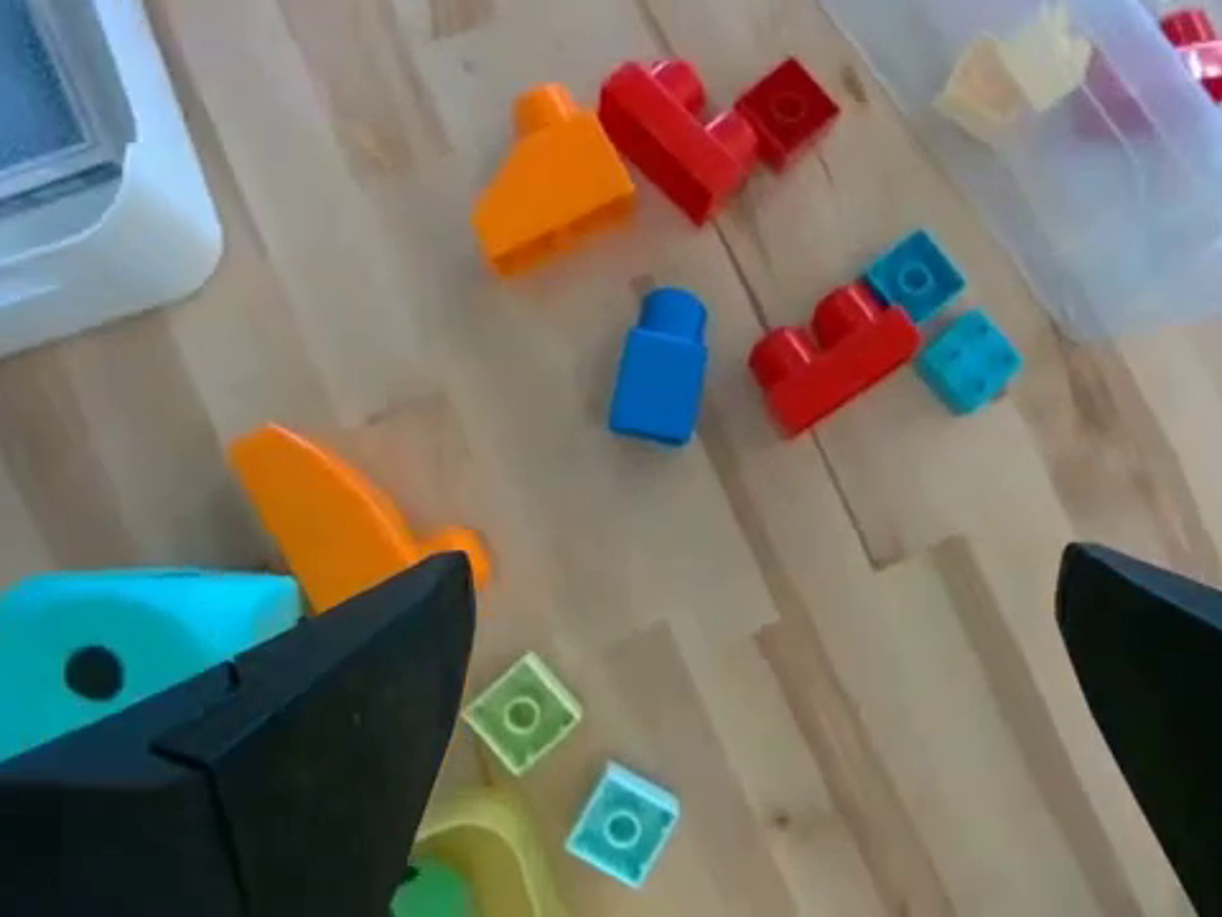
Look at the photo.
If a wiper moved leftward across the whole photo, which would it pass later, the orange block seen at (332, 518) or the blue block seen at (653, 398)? The orange block.
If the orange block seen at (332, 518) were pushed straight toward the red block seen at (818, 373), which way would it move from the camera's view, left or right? Right.
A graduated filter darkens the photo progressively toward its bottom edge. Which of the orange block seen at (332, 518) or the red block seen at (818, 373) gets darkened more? The orange block.
